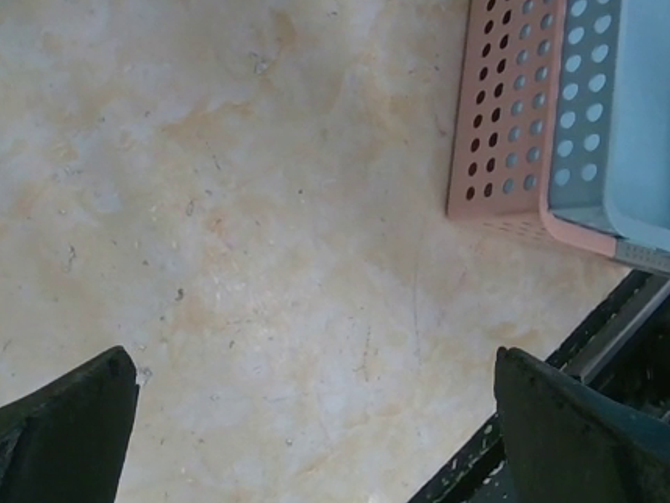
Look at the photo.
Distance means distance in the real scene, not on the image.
The distance from the point at (131, 94) to the point at (199, 205) is 6.1 cm.
The distance between the lens and the point at (374, 358) is 35.9 cm.
Comparing the point at (131, 94) with the point at (533, 447), the nearer to the camera is the point at (533, 447).
The 3D distance between the point at (416, 316) and the point at (639, 186) comes to 20.3 cm.
The z-distance from the camera to the point at (639, 186) is 44.8 cm.
In terms of distance to the camera, between the point at (389, 206) and the point at (199, 205) the larger belongs to the point at (389, 206).
The distance from the camera to the point at (416, 316) is 37.6 cm.
